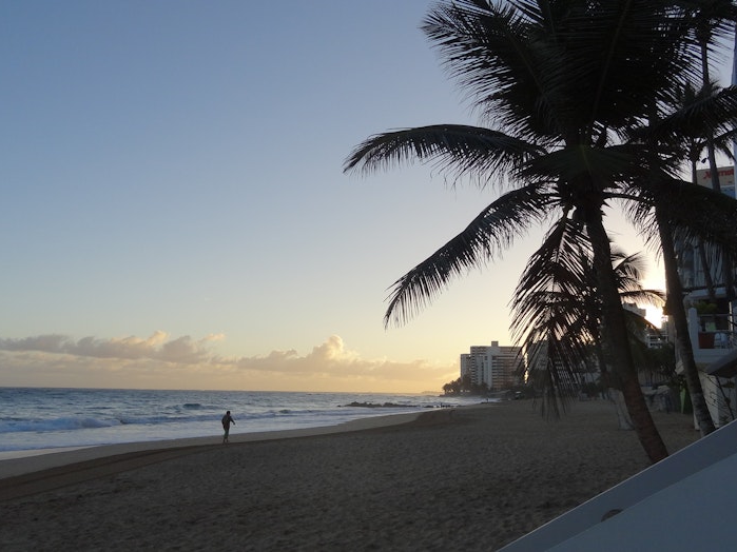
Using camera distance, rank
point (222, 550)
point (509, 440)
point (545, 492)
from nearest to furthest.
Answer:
point (222, 550) → point (545, 492) → point (509, 440)

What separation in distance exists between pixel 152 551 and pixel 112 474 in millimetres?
8162

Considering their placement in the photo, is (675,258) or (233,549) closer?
(233,549)

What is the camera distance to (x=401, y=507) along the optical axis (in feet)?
28.9

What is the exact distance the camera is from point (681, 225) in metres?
5.96

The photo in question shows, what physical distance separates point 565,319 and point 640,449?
9.67m

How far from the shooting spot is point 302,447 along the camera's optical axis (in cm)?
1969

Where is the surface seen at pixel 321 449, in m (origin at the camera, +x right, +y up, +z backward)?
(-1.36, -5.03, -18.81)

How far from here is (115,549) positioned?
7588 millimetres

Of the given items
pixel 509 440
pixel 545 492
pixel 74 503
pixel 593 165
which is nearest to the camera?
pixel 593 165

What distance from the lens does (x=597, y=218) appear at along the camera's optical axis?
598 centimetres

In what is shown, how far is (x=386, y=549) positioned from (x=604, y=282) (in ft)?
11.5

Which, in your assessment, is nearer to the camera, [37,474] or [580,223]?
[580,223]

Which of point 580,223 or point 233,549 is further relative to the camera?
point 233,549

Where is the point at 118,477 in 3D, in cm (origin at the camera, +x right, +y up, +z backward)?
(-530, -430, -1402)

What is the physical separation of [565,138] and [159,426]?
118 ft

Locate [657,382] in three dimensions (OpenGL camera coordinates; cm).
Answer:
(2337, -865, -5109)

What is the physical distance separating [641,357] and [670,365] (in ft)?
69.4

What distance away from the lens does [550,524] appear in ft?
11.6

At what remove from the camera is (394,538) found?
7.11 meters

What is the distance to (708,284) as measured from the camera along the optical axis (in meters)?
17.8

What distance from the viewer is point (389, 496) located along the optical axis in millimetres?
9722

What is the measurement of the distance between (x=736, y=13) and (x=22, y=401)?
70.2 metres
